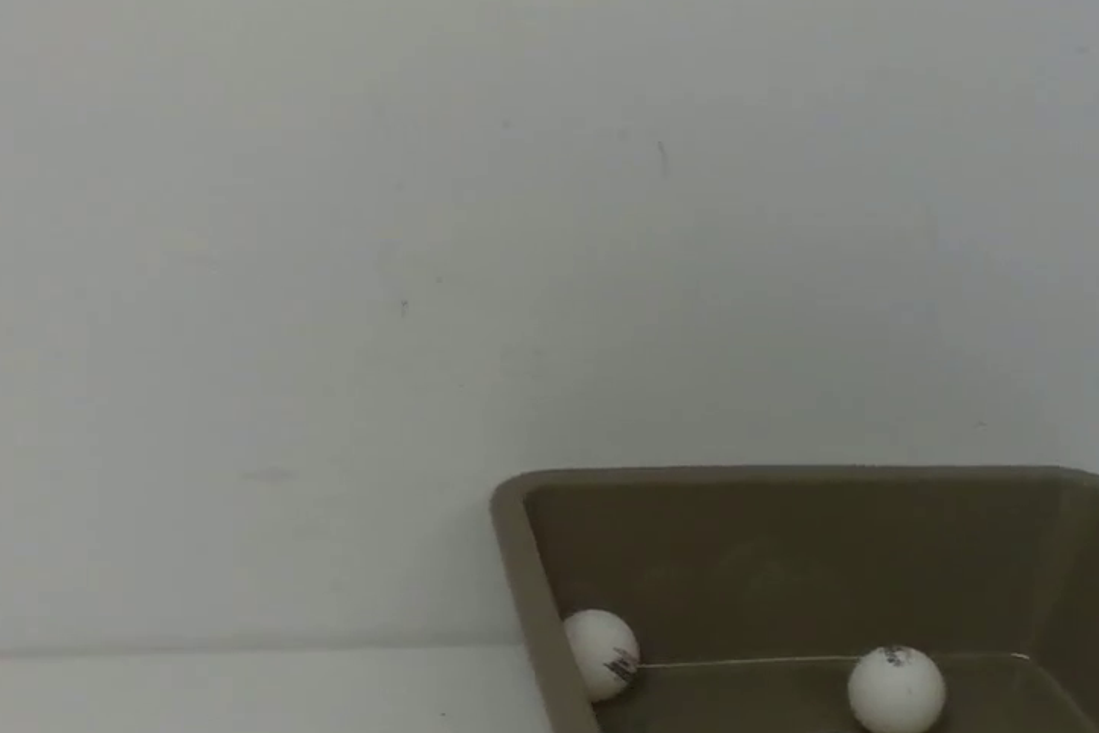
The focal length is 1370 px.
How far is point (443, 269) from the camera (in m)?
0.55
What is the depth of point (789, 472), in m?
0.60
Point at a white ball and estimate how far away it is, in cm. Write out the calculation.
Location: (894, 677)
Opposite edges: (848, 692), (944, 692)
Size in pixels = 944 - 848 = 96 px
Real size ≈ 3.9 cm
Depth = focal length · real size / size in pixels = 1370 · 3.9 / 96 = 55.7 cm
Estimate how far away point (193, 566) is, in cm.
58.4
